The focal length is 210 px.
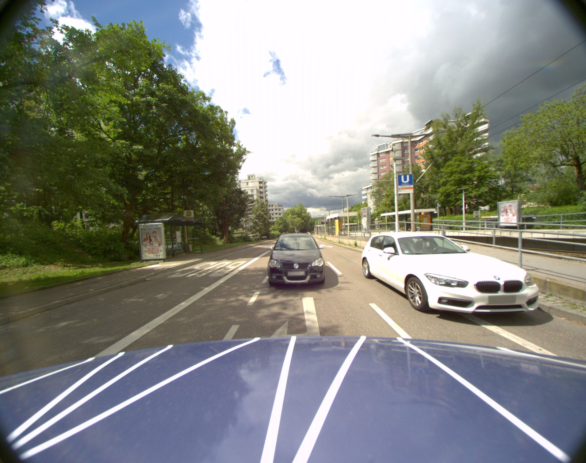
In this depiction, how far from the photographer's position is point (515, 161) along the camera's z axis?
24045mm

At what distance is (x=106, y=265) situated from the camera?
39.9 feet

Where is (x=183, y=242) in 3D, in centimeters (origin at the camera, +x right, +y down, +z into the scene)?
(-974, 80, 1806)

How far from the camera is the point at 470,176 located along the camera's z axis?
37405 millimetres

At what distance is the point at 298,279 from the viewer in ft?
17.2

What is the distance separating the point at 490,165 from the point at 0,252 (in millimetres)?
59525

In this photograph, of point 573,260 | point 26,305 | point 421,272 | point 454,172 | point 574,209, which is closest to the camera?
point 421,272

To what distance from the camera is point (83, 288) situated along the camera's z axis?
6.66m

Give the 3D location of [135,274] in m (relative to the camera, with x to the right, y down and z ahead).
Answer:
(-6.74, 1.72, 8.73)

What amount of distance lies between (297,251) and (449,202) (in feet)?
153

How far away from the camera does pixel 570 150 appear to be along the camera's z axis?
23.9 meters

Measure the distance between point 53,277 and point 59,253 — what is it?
394cm

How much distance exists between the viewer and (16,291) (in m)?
6.44

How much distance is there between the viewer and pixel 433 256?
482 centimetres

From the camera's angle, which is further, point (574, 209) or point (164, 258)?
point (574, 209)

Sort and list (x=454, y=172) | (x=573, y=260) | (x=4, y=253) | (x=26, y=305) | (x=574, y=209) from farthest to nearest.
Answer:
(x=454, y=172)
(x=574, y=209)
(x=4, y=253)
(x=573, y=260)
(x=26, y=305)

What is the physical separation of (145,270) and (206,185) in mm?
8575

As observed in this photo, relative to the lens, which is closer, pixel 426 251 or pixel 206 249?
pixel 426 251

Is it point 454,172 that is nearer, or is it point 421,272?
point 421,272

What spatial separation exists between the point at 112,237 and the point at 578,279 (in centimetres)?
2413

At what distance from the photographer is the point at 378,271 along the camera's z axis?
538 cm

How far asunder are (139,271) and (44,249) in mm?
6785

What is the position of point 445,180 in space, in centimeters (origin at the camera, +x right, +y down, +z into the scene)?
(3111, -1084, 4235)
